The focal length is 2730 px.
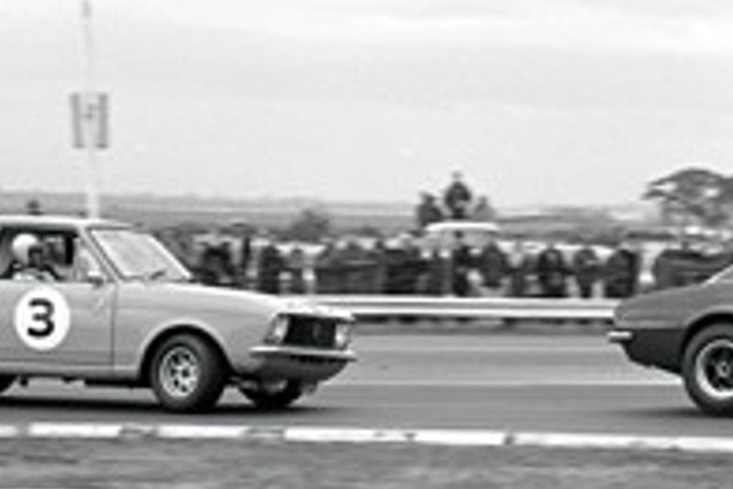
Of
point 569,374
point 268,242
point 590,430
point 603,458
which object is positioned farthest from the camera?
point 268,242

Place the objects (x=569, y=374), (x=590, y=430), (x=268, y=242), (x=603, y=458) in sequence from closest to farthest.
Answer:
1. (x=603, y=458)
2. (x=590, y=430)
3. (x=569, y=374)
4. (x=268, y=242)

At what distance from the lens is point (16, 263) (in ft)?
62.0

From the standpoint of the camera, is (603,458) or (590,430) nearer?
(603,458)

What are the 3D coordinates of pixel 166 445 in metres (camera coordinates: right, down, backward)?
(-1.05, 1.06, -14.37)

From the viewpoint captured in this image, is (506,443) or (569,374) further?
(569,374)

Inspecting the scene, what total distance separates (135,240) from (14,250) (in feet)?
2.78

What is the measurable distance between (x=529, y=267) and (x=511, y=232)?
114ft

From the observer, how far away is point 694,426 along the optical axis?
17.0 metres

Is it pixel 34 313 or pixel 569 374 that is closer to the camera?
pixel 34 313

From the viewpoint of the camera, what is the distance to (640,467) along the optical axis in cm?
1326

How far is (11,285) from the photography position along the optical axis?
61.2 feet

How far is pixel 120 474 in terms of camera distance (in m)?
12.8

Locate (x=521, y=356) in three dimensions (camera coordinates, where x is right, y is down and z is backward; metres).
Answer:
(1.55, 1.12, -27.28)

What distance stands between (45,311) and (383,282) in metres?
20.1

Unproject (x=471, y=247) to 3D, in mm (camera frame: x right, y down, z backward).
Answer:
(1521, 44, -39403)

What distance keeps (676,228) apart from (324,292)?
2611 cm

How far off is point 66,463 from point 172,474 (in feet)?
2.98

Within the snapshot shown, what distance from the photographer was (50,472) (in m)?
13.0

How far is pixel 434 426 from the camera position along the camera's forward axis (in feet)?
55.1

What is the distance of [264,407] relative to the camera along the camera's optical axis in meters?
18.8

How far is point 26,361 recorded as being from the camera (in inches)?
727

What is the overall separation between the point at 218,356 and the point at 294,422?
42.2 inches
